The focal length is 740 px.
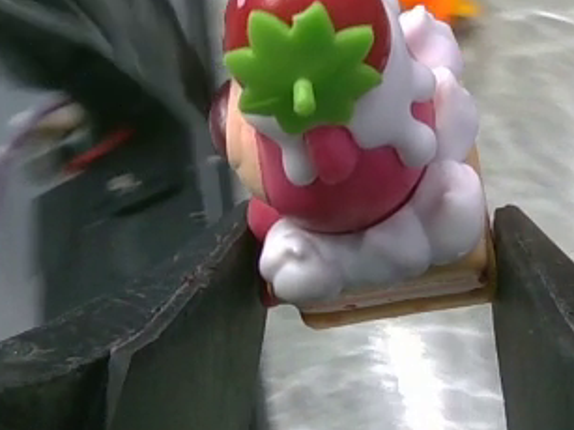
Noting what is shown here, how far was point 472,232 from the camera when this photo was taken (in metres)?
0.113

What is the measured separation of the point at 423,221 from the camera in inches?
4.42

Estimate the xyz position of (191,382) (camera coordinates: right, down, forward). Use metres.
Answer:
(-0.011, 0.021, 0.098)

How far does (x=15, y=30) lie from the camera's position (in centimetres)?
43.7

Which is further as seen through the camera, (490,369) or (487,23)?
(487,23)

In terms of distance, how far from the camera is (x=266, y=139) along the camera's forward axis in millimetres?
104

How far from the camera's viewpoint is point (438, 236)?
113 millimetres

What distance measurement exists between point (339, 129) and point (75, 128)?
1.626ft

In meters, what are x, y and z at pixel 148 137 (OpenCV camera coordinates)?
(-0.094, -0.055, 0.528)

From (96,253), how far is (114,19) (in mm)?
399

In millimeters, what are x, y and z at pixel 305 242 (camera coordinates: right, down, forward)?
(3, 4, 113)

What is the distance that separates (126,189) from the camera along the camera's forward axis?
0.512 metres

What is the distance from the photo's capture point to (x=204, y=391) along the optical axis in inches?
4.09

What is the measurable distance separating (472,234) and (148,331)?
0.170 ft

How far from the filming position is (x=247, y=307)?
12.5 centimetres

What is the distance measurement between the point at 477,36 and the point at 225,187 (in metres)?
0.189

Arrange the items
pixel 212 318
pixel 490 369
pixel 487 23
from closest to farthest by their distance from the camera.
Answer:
1. pixel 212 318
2. pixel 490 369
3. pixel 487 23

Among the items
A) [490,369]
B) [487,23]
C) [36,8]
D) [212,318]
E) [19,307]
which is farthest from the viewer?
[19,307]

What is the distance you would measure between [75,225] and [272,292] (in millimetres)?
414

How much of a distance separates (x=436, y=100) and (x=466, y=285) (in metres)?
0.033

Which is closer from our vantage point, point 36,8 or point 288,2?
point 288,2

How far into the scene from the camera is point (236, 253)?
11.9 cm

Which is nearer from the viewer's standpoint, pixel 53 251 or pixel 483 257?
pixel 483 257
